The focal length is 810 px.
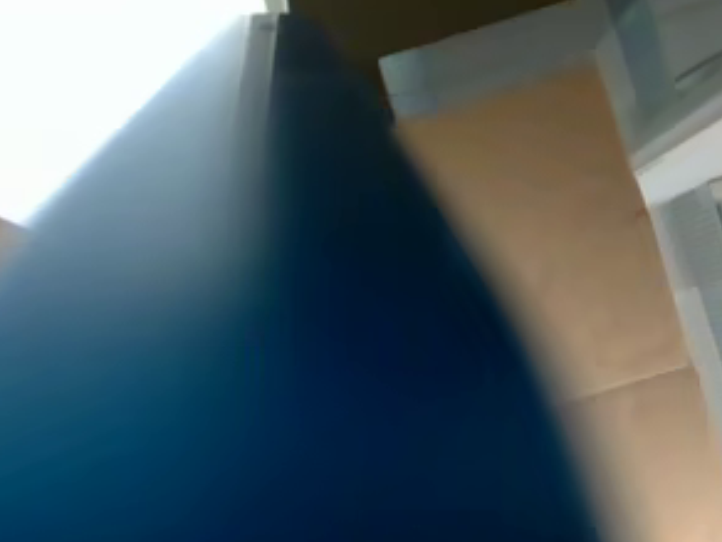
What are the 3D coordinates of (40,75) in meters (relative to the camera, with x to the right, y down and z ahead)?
(-0.266, -0.161, 0.655)

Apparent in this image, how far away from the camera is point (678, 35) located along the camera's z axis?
327.2 centimetres

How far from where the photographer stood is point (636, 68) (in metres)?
3.485

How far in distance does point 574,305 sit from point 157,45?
607mm

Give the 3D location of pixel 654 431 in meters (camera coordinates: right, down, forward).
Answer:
(0.363, 0.203, 1.028)

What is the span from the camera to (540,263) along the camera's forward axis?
1.038 m

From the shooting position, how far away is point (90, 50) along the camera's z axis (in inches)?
25.50

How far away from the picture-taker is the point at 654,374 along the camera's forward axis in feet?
3.389

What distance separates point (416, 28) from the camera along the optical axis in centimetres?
110.1

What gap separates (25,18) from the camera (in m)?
0.562

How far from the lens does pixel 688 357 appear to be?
40.84 inches

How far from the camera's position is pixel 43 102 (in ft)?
2.309

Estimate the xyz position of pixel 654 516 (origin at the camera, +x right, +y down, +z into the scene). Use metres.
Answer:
(0.363, 0.308, 1.017)
